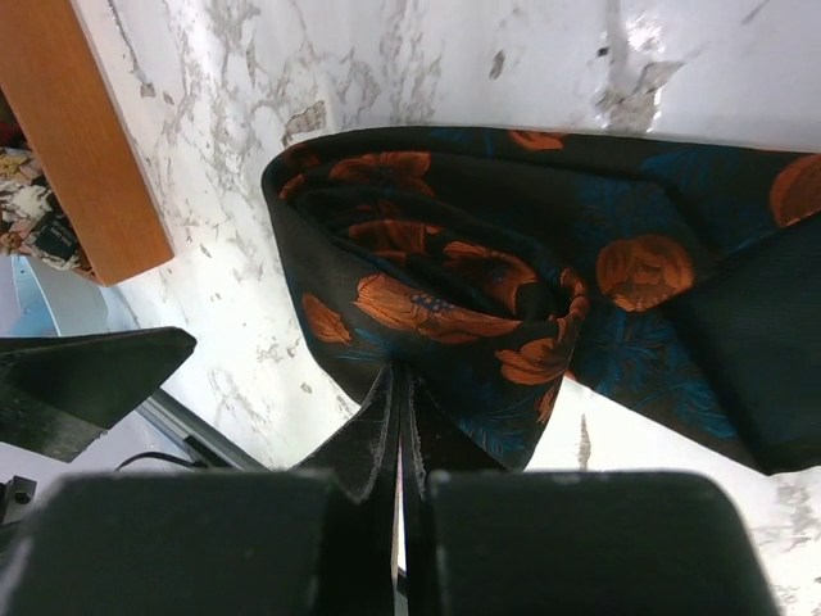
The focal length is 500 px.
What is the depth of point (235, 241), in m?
0.28
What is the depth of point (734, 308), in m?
0.12
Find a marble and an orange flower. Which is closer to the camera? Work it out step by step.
Marble: at (221, 82), depth ~ 21.5 cm
Orange flower: at (403, 308), depth ~ 12.4 cm
Depths: 12.4 < 21.5
Answer: orange flower
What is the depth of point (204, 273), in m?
0.33
